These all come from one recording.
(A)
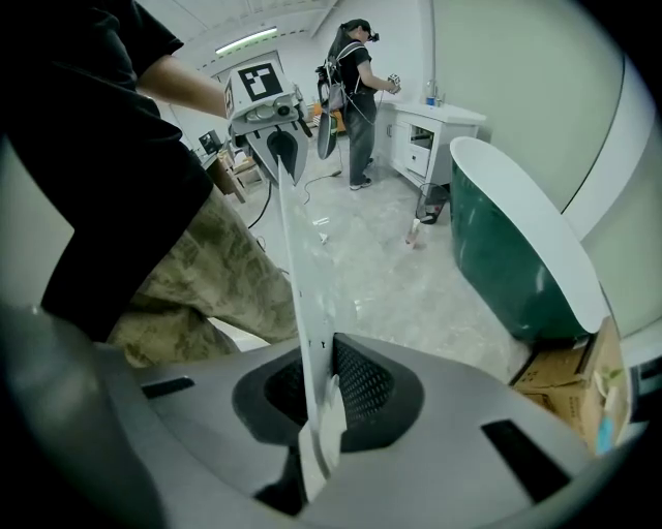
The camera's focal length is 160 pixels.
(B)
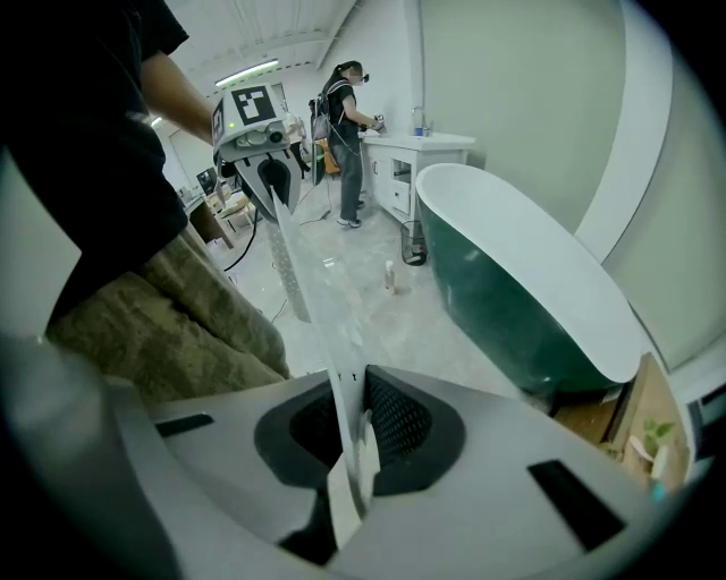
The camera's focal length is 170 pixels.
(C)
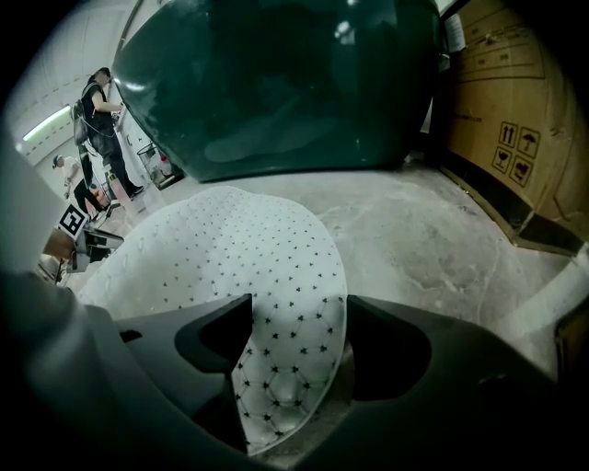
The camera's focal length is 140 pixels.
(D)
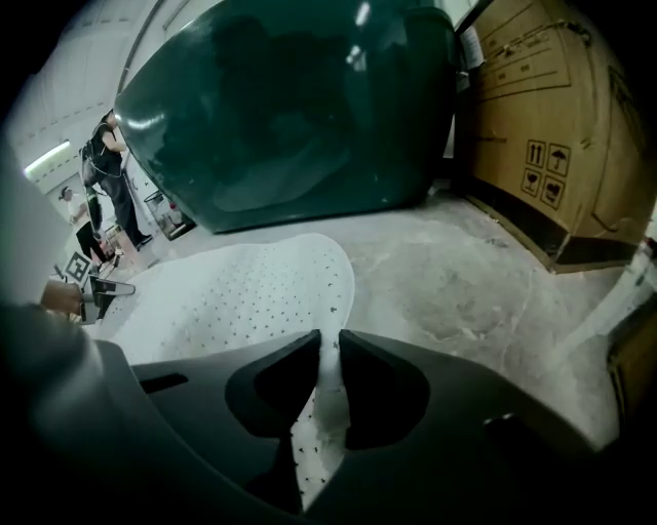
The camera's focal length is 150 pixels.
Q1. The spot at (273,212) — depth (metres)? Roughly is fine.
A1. 0.4 meters

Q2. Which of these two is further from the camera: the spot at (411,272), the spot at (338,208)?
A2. the spot at (338,208)

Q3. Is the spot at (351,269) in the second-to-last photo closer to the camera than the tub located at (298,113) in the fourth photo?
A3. yes

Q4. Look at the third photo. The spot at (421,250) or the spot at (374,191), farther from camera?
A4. the spot at (374,191)

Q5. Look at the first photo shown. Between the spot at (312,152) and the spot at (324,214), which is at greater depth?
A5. the spot at (312,152)

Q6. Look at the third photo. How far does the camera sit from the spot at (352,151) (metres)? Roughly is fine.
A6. 0.3 meters

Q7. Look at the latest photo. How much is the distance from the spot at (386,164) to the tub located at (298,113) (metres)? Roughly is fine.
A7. 0.2 meters

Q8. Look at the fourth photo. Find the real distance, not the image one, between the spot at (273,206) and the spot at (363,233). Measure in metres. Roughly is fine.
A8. 0.2 meters

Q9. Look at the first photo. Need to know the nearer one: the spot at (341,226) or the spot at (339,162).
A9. the spot at (341,226)

